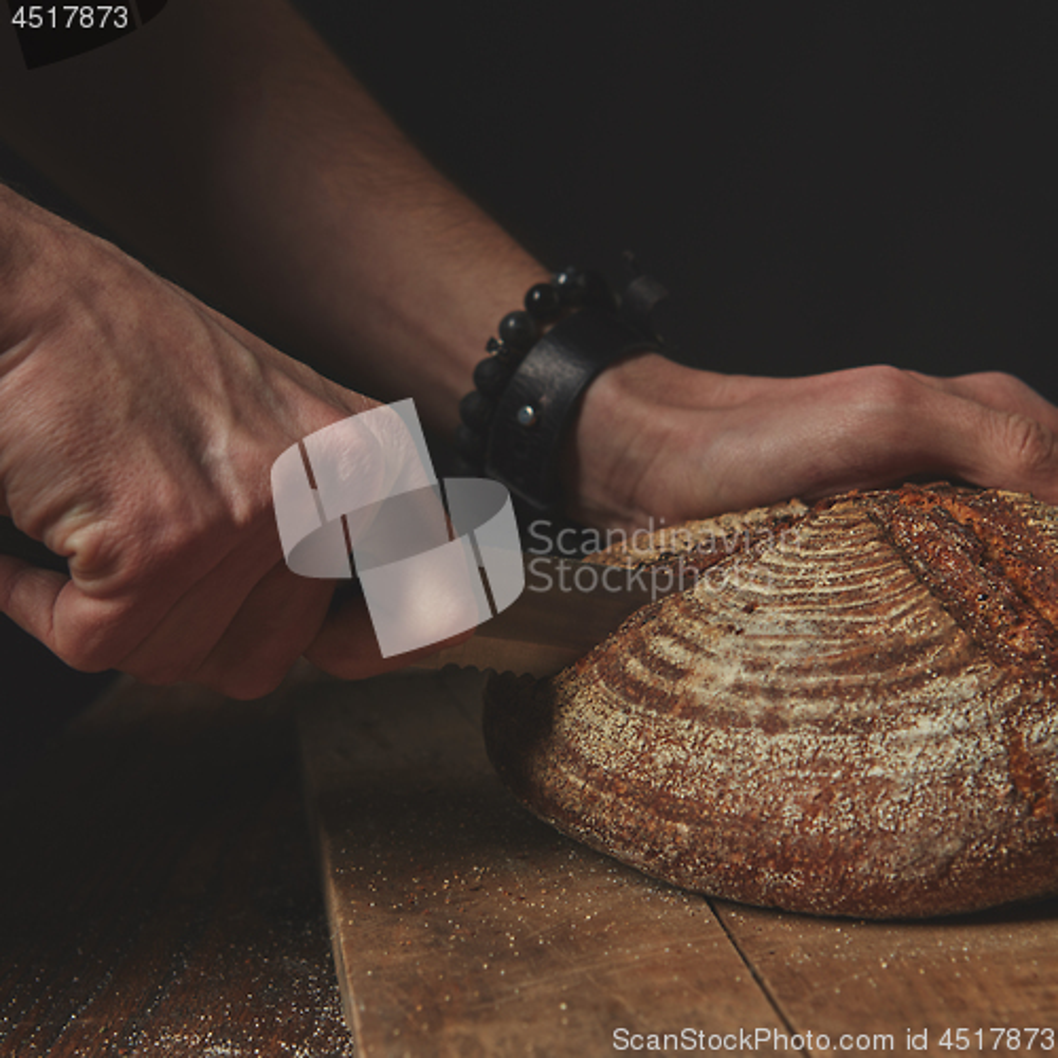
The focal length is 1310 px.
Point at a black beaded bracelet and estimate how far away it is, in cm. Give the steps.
Location: (549, 377)
Edge pixels: (485, 472), (637, 276)
Apparent size = √((637 − 485)² + (472 − 276)²) = 248 px
True size ≈ 8.3 cm
Distance = focal length × true size ÷ apparent size = 1310 × 8.3 ÷ 248 = 43.8 cm
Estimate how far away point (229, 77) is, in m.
0.46
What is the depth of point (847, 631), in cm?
32.4
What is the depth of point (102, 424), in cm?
28.7
